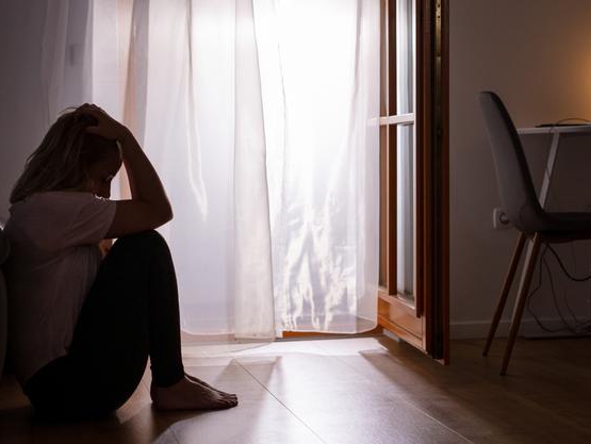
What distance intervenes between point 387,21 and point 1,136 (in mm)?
1412

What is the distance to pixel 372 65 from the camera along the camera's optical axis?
3.42 m

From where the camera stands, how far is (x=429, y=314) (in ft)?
9.89

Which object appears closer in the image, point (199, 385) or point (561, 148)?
point (199, 385)

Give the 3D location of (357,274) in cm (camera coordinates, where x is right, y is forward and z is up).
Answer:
(22, 343, -19)

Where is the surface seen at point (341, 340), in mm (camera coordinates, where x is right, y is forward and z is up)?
(172, 3563, -445)

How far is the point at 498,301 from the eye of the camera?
3.32 m

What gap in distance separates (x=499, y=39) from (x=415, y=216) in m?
0.93

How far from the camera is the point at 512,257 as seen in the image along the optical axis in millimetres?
3454

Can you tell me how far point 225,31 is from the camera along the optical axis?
3.28 m

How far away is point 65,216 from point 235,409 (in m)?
0.70

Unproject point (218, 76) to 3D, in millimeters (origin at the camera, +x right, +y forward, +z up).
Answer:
(-266, 3286, 506)

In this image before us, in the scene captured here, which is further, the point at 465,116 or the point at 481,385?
the point at 465,116

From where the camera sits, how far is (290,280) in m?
3.40

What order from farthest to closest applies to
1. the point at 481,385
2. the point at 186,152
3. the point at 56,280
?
the point at 186,152, the point at 481,385, the point at 56,280

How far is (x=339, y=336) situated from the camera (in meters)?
3.61

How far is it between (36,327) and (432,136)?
137 centimetres

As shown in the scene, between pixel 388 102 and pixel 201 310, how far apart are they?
99cm

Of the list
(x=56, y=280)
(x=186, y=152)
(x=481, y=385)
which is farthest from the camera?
(x=186, y=152)

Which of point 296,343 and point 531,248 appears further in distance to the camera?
point 296,343

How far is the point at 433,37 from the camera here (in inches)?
115

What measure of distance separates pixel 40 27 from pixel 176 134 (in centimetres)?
58

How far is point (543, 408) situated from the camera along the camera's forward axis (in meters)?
2.48
